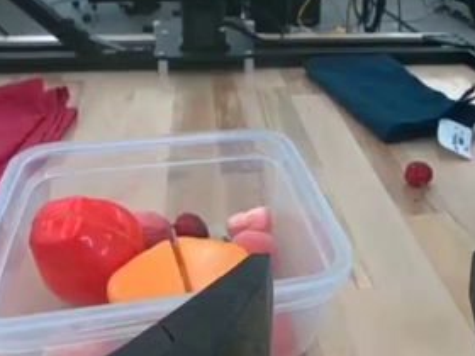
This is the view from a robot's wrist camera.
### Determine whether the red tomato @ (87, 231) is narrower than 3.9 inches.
Yep.

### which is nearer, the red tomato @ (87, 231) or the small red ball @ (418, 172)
The red tomato.

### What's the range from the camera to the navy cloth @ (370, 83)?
~25.0 inches.

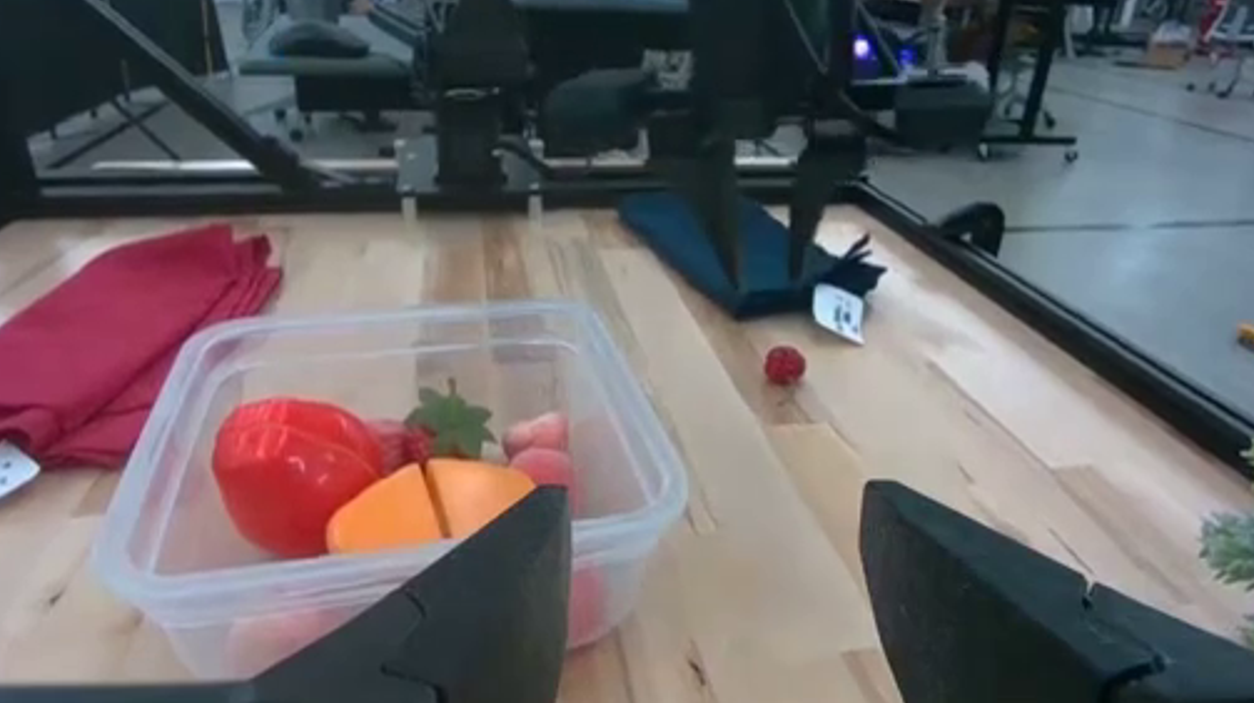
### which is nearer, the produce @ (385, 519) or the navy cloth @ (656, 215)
The produce.

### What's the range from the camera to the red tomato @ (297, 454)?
~11.4 inches.

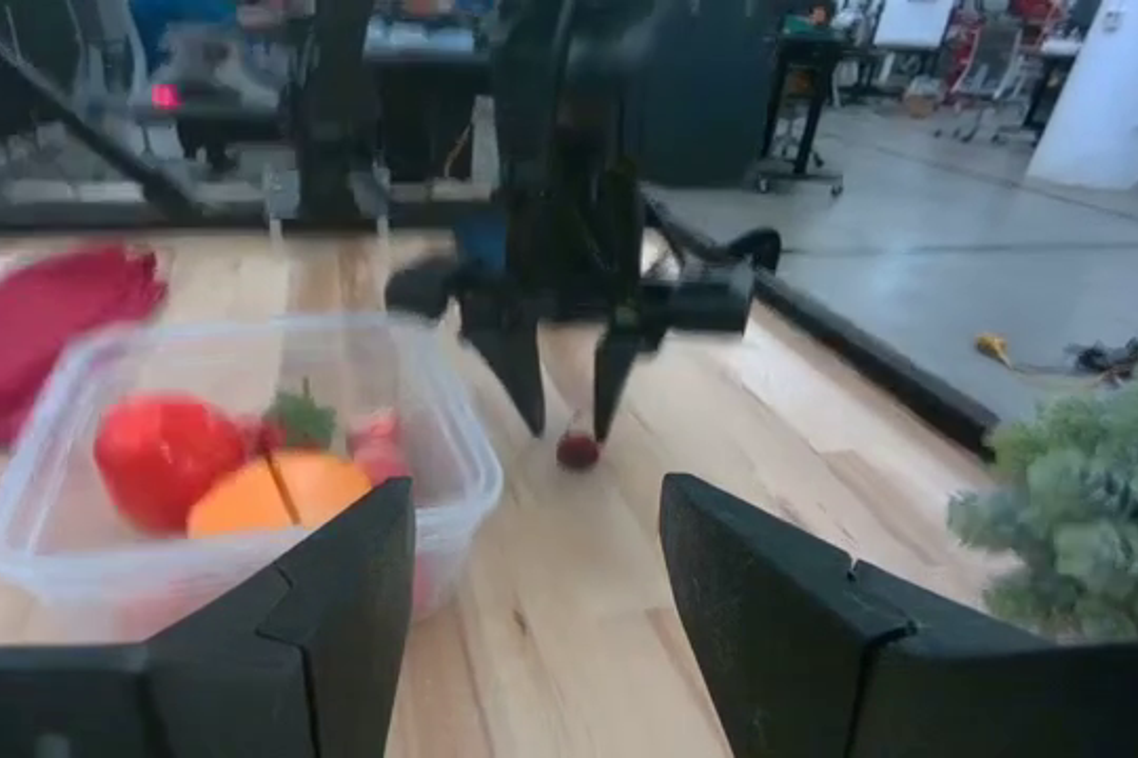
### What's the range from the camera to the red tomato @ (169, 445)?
~11.2 inches.

